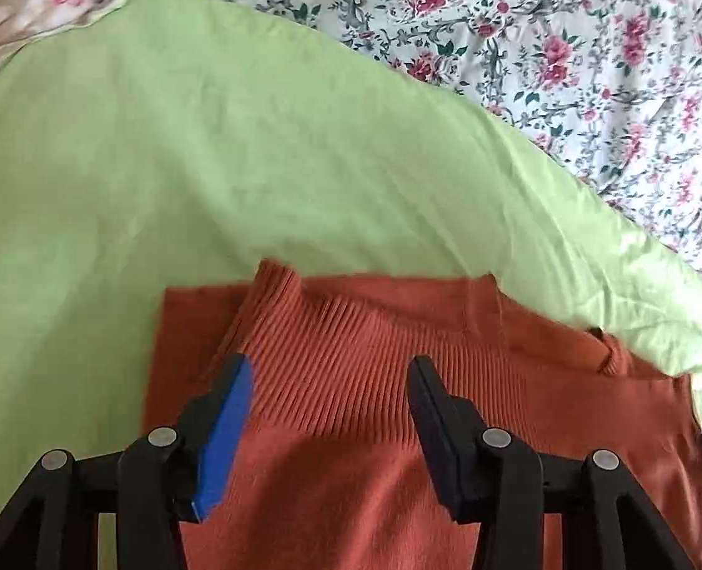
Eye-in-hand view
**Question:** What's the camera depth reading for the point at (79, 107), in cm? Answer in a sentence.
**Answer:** In this image, the depth of the point at (79, 107) is roughly 18.6 centimetres.

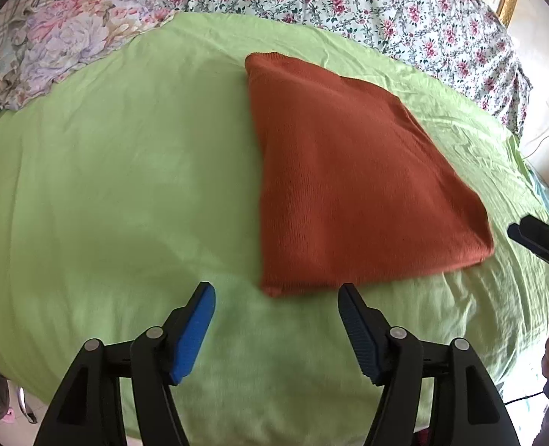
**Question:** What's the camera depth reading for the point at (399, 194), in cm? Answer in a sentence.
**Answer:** In this image, the depth of the point at (399, 194) is roughly 17.0 centimetres.

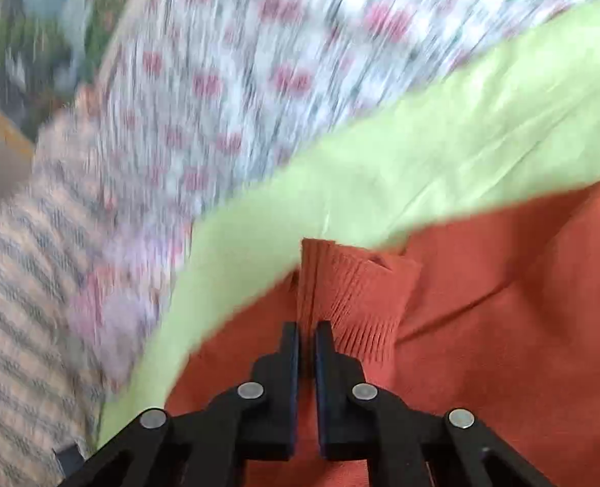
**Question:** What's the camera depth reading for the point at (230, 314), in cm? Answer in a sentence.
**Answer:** In this image, the depth of the point at (230, 314) is roughly 41.2 centimetres.

